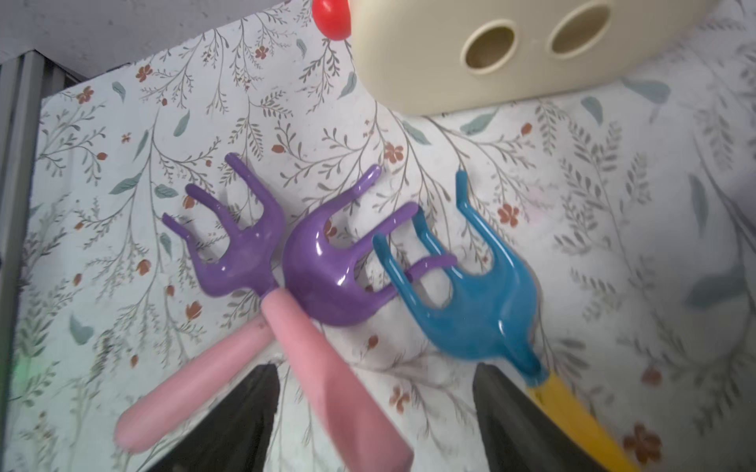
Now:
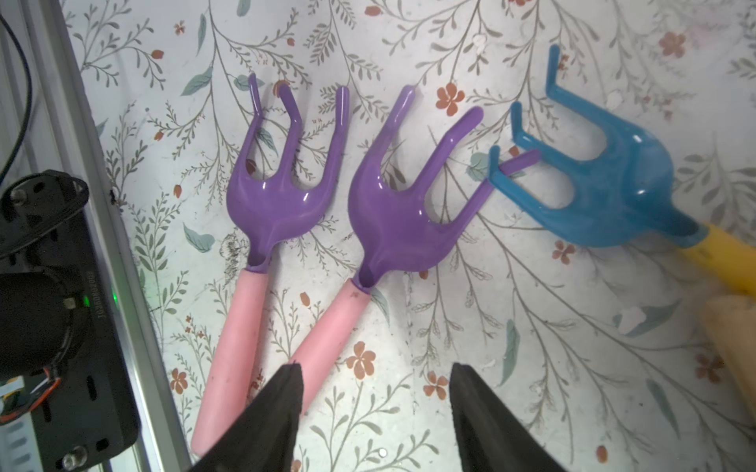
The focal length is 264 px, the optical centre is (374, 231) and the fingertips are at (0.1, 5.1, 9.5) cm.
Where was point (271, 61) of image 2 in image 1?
[189, 176]
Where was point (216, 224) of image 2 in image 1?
[100, 318]
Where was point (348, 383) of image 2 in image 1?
out of view
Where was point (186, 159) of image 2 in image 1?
[94, 251]
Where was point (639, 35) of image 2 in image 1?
[482, 202]
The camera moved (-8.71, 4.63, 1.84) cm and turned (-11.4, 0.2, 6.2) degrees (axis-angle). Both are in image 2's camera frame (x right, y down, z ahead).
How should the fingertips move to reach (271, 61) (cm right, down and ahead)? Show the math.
Match in image 1: (189, 176)
Lens distortion: small
With the camera's turn undone = (189, 176) rotated by (11.4, -0.2, -6.2) degrees = (169, 140)
Shift in x = 169 - 271 = -102 px
Pixels from centre = 169 - 374 = -205 px
Depth = (focal length * move right - pixels from centre * move ahead) / shift = (264 * (-8.71) - (-205) * 1.84) / (-102) = (-2299.44 - (-377.2)) / (-102) = -1922.24 / (-102) = 18.8 cm
Right of the camera: about -7.3 cm
Down from the camera: about -11.3 cm
Offset = (right, down, depth) - fingertips = (-7.3, -11.3, 18.8) - (0.1, 5.1, 9.5) = (-7.4, -16.4, 9.3) cm
Would closing now pinch that exact spot? no
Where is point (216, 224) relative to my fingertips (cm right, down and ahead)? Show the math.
Match in image 1: (100, 318)
Lens distortion: small
With the camera's turn undone = (100, 318) rotated by (11.4, -0.2, -6.2) degrees = (121, 290)
Shift in x = 121 - 216 = -95 px
Pixels from centre = 121 - 374 = -253 px
Depth = (focal length * move right - pixels from centre * move ahead) / shift = (264 * (-8.71) - (-253) * 1.84) / (-95) = (-2299.44 - (-465.52)) / (-95) = -1833.92 / (-95) = 19.3 cm
Right of the camera = (x - centre x) * depth / focal length = (216 - 374) * 19.3 / 264 = -11.6 cm
Down from the camera = (y - centre y) * depth / focal length = (224 - 231) * 19.3 / 264 = -0.5 cm
Offset = (right, down, depth) - fingertips = (-11.6, -0.5, 19.3) - (0.1, 5.1, 9.5) = (-11.7, -5.6, 9.8) cm
Would closing now pinch that exact spot? no
